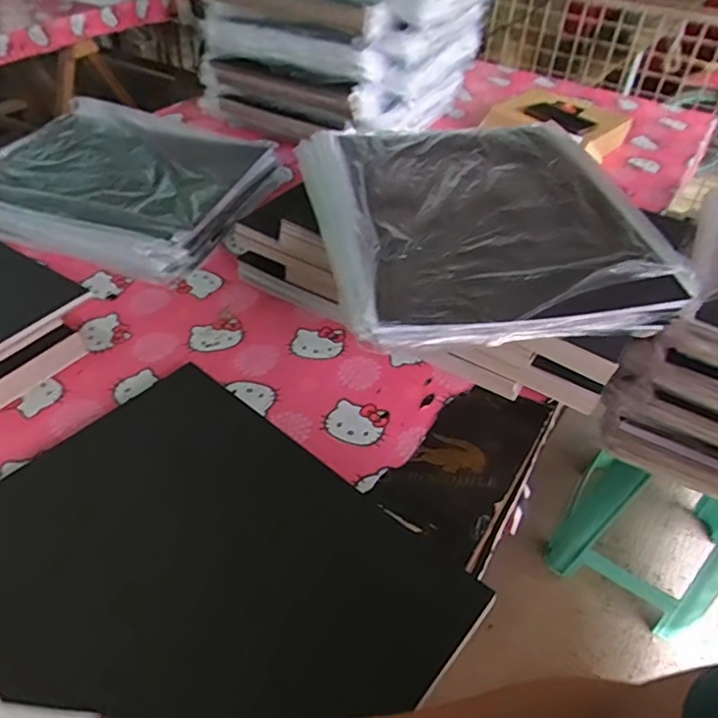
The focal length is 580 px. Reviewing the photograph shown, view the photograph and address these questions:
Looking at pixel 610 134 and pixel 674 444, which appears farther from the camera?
pixel 610 134

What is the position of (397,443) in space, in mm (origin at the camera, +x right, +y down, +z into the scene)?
(51, 113, 775)

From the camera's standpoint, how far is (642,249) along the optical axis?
77.3cm

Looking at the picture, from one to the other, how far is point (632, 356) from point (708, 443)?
0.688ft

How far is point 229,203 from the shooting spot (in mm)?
1147

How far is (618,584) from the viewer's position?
1565 mm

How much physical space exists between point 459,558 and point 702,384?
648 mm

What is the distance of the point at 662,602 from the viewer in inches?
59.19

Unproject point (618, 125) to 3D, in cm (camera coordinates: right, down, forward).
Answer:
(71.3, -64.2, 159.4)

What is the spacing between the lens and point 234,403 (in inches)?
30.38

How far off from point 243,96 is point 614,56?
1.619 meters

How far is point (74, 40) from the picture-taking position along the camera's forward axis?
7.771 feet

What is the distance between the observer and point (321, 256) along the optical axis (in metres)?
0.866

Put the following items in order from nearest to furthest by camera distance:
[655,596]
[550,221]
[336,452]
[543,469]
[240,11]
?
[336,452] → [550,221] → [240,11] → [655,596] → [543,469]

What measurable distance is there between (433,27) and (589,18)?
1.183 metres

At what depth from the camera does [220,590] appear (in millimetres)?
587

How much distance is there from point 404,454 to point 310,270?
0.331m

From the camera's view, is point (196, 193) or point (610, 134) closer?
point (196, 193)

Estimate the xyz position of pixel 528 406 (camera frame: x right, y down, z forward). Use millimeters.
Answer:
(247, 69, 845)

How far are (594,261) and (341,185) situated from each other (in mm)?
383

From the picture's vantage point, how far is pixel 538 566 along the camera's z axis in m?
1.585

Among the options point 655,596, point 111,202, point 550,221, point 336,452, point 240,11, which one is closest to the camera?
point 336,452

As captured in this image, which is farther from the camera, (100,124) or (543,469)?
(543,469)
